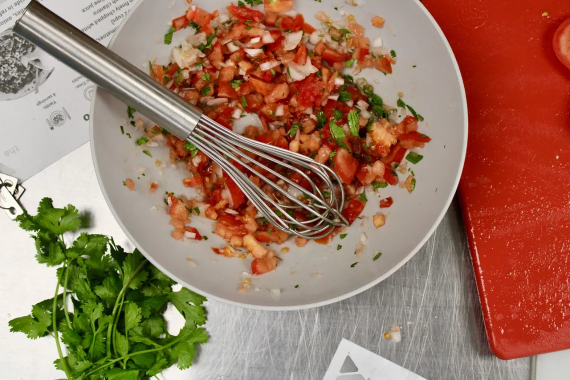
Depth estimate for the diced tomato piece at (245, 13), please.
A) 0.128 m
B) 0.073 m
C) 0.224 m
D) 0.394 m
D
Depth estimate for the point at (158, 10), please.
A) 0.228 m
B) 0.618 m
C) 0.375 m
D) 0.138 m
C
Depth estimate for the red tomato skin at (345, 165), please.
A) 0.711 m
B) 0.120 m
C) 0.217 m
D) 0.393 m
D
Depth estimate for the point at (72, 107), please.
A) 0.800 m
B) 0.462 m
B
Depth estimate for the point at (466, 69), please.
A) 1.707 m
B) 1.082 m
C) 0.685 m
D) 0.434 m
D
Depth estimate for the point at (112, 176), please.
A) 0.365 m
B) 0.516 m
A
